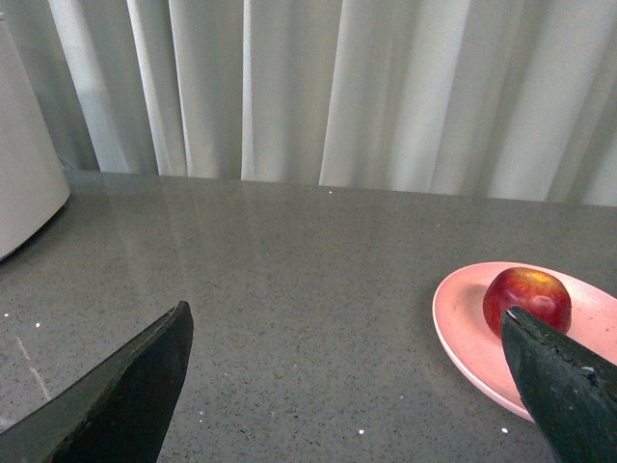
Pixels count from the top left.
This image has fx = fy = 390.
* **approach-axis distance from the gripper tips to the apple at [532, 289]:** 22.4 cm
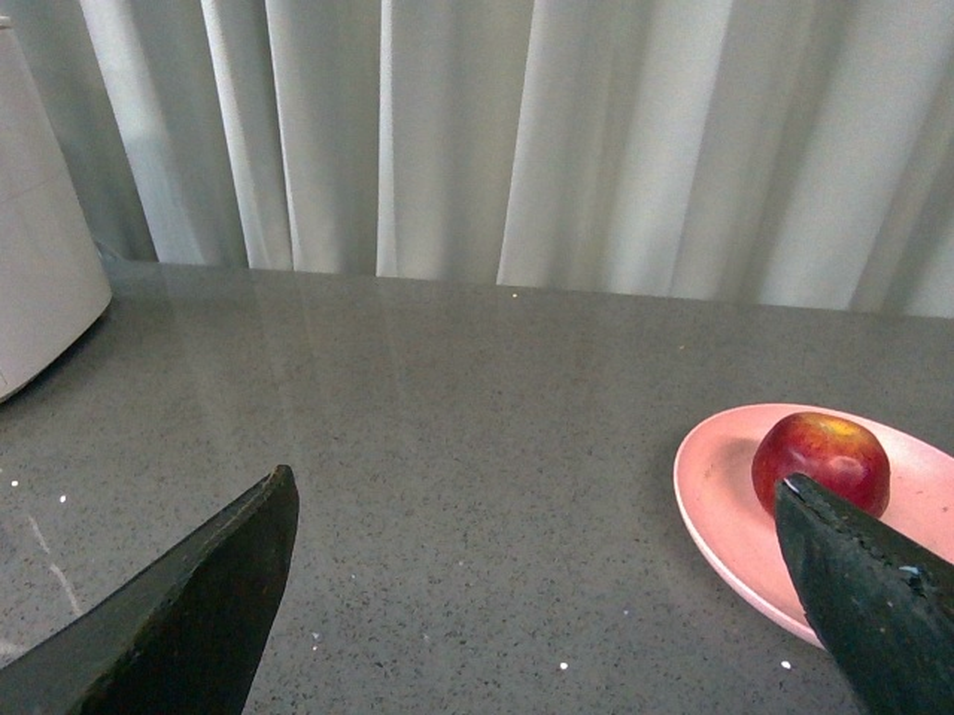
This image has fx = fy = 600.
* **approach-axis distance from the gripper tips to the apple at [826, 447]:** 22.3 cm
